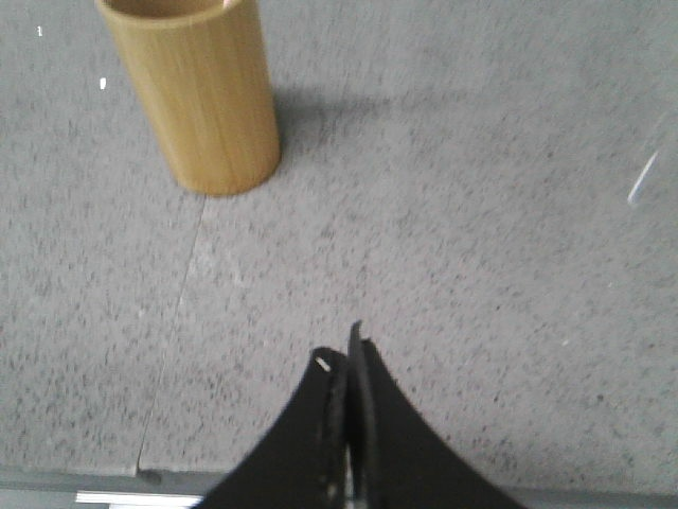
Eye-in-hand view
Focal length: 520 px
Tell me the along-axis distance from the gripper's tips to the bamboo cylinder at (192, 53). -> 0.181 m
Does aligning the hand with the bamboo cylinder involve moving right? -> no
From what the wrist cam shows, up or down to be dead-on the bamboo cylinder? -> up
